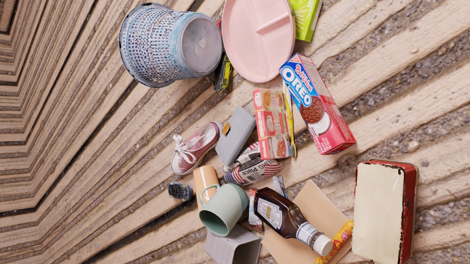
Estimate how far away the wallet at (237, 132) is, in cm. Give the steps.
Edges: (248, 112), (220, 159)
Actual size: about 13.2 cm
Size in the image = sqrt((248 - 220)^2 + (159 - 112)^2) = 55 px
Focal length: about 340 px
Depth = focal length * actual size / size in the image = 340 * 13.2 / 55 = 81.6 cm
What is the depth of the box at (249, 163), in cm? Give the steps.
Edges: (258, 143), (224, 178)
Actual size: about 11.7 cm
Size in the image = sqrt((258 - 224)^2 + (178 - 143)^2) = 49 px
Depth = focal length * actual size / size in the image = 340 * 11.7 / 49 = 81.2 cm
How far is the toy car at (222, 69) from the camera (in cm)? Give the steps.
Edges: (225, 53), (215, 90)
Actual size: about 10.1 cm
Size in the image = sqrt((225 - 215)^2 + (90 - 53)^2) = 38 px
Depth = focal length * actual size / size in the image = 340 * 10.1 / 38 = 90.4 cm
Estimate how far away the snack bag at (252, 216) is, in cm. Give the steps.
Edges: (252, 188), (256, 230)
Actual size: about 10.3 cm
Size in the image = sqrt((256 - 252)^2 + (230 - 188)^2) = 42 px
Depth = focal length * actual size / size in the image = 340 * 10.3 / 42 = 83.4 cm
